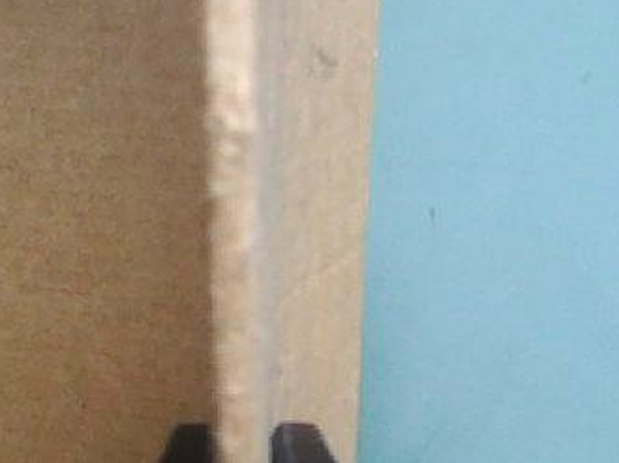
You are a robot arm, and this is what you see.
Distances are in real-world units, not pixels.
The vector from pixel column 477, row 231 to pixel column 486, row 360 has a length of 5.5 centimeters.
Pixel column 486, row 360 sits 38.4 centimeters from the camera.
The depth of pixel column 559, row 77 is 41.5 centimeters.
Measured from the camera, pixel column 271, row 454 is 10.7 centimeters away.
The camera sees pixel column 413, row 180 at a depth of 40.6 centimeters.
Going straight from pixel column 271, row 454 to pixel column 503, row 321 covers 29.3 centimeters.
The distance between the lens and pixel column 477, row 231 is 39.9 centimeters.
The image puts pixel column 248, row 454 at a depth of 10.2 centimeters.
